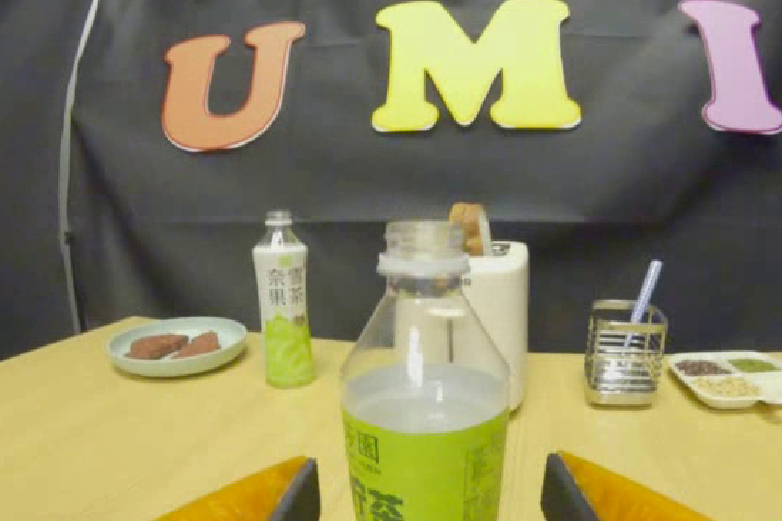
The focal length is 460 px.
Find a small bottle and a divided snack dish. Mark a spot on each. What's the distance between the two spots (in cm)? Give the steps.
Small bottle: at (420, 367), depth ≈ 15.6 cm
Divided snack dish: at (757, 377), depth ≈ 43.6 cm
Gap across the image ≈ 39.8 cm
Depth gap = 43.6 - 15.6 = 28.0 cm
Distance = sqrt(gap across the image^2 + depth gap^2) = sqrt(39.8^2 + 28.0^2) = 48.7 cm
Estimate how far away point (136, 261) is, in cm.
81.9
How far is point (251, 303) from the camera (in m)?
0.78
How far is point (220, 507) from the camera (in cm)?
10.4
